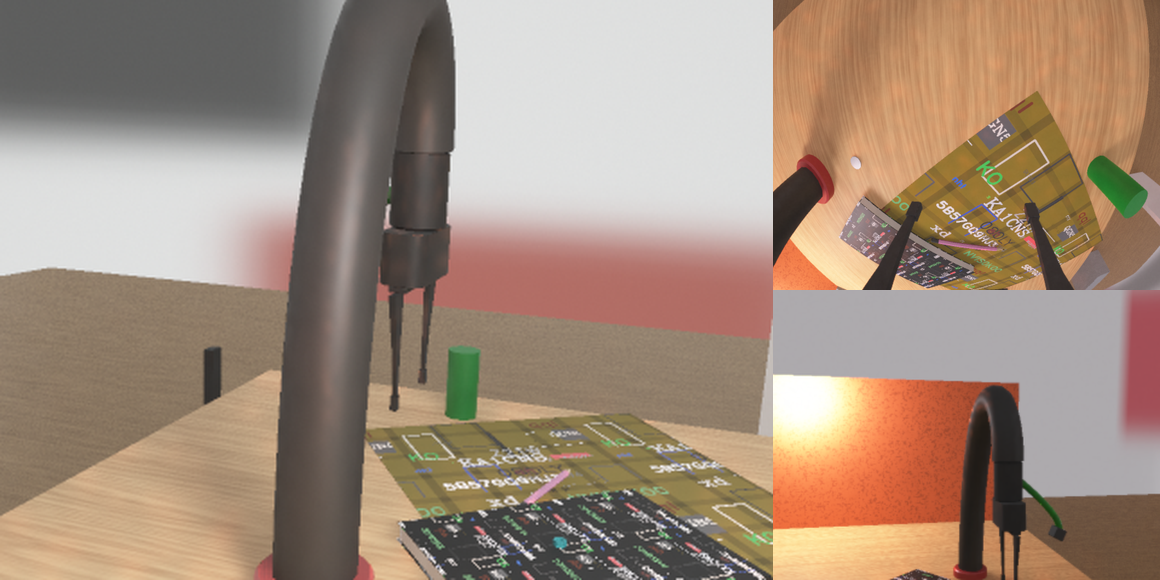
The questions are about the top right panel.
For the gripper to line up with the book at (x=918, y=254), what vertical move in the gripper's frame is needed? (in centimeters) down by 17.2 centimeters
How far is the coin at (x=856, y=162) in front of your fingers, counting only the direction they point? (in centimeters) 6.5 centimeters
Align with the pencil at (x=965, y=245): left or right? left
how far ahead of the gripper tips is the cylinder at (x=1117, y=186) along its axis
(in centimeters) 2.0 centimeters
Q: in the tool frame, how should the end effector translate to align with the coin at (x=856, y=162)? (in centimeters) left by 16.5 centimeters, up by 0.5 centimeters
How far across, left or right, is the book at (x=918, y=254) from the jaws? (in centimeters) left by 11.0 centimeters
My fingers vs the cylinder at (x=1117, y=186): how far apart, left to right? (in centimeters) right by 16.1 centimeters
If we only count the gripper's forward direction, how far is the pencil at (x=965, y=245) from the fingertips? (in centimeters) 6.5 centimeters
